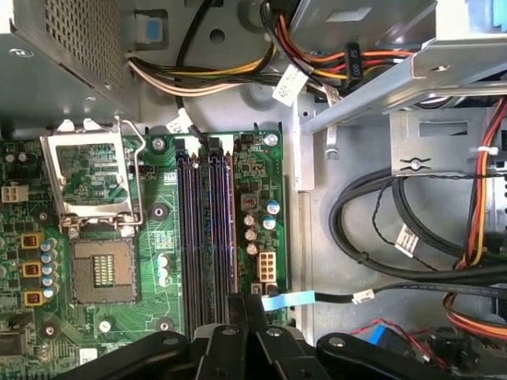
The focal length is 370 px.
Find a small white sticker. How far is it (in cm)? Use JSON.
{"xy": [293, 79], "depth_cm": 20.5}
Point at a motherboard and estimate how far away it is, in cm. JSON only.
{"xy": [32, 294], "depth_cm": 22.9}
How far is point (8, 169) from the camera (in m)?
0.231
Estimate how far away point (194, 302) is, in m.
0.231
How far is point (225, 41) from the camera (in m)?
0.240
